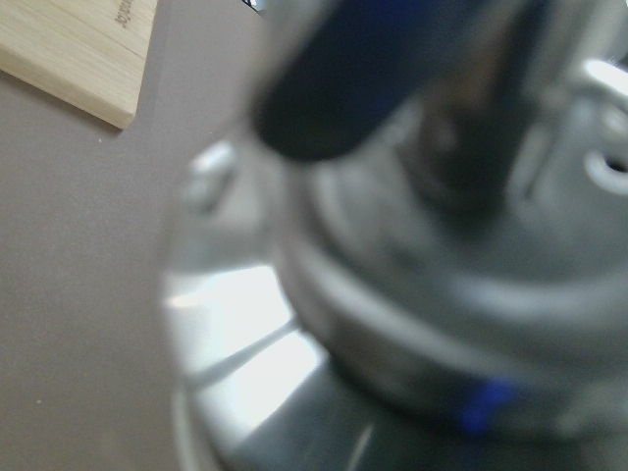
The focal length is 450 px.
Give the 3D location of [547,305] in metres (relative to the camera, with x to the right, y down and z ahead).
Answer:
(0.107, 0.033, 0.210)

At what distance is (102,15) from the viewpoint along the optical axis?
33.5 centimetres

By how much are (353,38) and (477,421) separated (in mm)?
150

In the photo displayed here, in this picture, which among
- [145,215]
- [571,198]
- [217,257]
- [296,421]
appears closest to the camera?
[296,421]

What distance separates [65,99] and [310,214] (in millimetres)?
187

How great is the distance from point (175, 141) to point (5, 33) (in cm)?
12.3

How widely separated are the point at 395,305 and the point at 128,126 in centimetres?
23.7

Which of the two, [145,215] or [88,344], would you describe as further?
[145,215]

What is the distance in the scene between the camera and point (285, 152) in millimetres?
206

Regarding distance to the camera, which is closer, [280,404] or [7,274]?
[280,404]

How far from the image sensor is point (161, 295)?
28.2cm

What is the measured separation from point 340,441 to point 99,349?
146 millimetres

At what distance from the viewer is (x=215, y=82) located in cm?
43.0

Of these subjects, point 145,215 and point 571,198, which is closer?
point 571,198

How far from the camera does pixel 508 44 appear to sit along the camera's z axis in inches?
7.42

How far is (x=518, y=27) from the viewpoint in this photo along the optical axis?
0.183 meters

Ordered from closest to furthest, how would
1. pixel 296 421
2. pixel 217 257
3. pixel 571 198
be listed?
pixel 296 421, pixel 217 257, pixel 571 198

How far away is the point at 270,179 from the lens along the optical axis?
0.245 m

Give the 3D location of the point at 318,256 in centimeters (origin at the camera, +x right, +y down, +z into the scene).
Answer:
(0.1, 1.1, 21.4)

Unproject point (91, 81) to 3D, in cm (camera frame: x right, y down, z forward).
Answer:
(-14.8, -10.1, 30.0)

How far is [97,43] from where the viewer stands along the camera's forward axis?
0.319 m

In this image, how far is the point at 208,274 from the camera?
21.5 cm

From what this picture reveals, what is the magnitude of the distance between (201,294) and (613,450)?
0.179 meters
